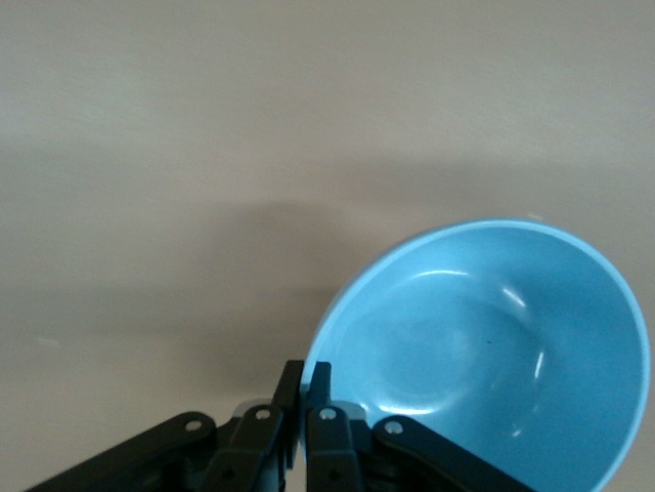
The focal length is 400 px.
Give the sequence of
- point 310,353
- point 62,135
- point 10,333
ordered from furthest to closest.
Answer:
point 10,333
point 62,135
point 310,353

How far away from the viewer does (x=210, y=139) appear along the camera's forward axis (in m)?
0.240

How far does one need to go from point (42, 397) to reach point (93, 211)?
0.136m

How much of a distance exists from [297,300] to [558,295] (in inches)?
6.30

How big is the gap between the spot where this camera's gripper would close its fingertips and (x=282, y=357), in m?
0.120

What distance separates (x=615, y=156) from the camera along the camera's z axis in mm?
275

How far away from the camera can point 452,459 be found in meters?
0.096

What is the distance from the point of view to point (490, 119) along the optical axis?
0.258m

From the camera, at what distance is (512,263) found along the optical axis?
0.167m

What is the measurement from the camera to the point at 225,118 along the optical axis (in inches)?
9.37

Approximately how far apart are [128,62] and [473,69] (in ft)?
0.679

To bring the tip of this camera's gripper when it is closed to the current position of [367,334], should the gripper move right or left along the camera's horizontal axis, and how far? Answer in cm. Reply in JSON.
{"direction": "right", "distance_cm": 2.7}

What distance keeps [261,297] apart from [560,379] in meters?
0.178

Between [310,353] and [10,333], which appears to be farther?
[10,333]

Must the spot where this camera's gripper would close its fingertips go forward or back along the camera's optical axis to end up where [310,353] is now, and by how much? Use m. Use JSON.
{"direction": "back", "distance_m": 0.021}

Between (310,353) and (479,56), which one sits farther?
(479,56)

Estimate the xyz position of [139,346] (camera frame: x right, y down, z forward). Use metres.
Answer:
(-0.129, 0.065, 0.267)

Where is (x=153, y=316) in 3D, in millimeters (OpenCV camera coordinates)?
(-118, 44, 262)

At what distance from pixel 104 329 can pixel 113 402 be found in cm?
5.5

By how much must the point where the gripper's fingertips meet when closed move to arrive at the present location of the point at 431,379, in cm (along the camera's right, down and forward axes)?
(5.7, -0.2, 1.9)

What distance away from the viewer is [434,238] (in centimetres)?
14.6

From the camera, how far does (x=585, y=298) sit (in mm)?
160

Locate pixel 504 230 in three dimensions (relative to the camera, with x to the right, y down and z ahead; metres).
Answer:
(0.068, -0.008, 0.156)

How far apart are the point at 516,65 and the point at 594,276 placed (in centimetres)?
16.3

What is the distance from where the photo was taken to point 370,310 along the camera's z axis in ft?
0.571

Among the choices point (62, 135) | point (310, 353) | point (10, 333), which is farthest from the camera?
point (10, 333)

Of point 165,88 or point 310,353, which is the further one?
point 165,88
